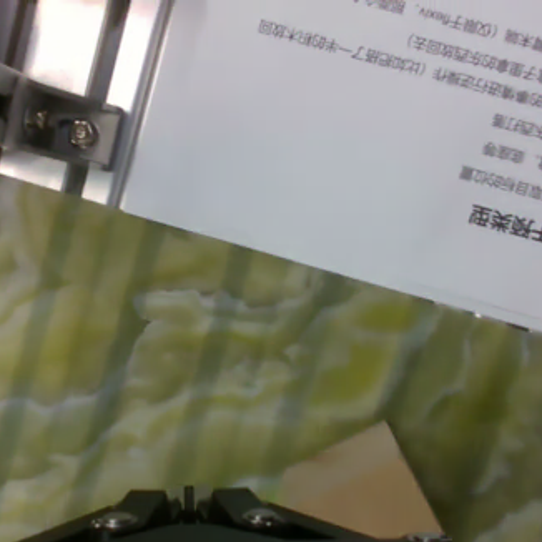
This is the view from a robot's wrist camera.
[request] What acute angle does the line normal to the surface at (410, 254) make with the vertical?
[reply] ~1°
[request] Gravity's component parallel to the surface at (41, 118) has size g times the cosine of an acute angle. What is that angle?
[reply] ~32°
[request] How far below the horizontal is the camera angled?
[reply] ~87°
